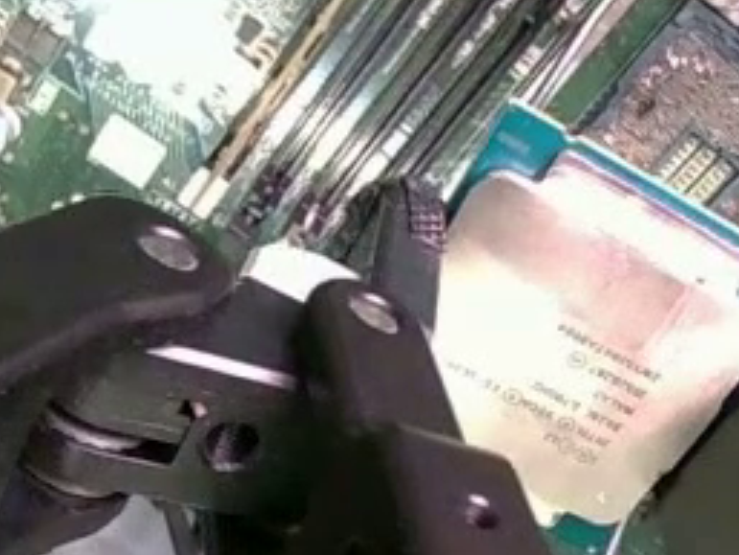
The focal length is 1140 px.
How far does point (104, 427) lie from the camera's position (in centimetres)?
10.6

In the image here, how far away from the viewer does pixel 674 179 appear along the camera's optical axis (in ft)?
0.772

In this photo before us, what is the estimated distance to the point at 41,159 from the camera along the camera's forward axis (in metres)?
0.254

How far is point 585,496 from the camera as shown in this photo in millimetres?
156

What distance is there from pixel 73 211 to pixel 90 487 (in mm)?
25

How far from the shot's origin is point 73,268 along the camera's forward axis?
0.102 m

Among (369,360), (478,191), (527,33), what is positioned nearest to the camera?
(369,360)

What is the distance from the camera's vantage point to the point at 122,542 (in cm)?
31.9

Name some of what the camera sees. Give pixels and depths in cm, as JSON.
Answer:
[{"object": "cpu", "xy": [596, 343], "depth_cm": 14.5}]

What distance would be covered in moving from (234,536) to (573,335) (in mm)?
54

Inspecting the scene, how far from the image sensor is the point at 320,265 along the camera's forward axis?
0.130 metres

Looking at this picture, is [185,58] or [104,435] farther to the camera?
[185,58]

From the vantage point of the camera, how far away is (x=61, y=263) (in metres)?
0.102

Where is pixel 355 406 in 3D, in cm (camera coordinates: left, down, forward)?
(0.1, 1.1, 9.8)

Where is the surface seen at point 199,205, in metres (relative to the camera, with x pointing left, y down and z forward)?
(0.035, -0.014, 0.247)

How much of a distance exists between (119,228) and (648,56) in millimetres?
145

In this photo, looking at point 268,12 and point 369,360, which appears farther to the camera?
point 268,12
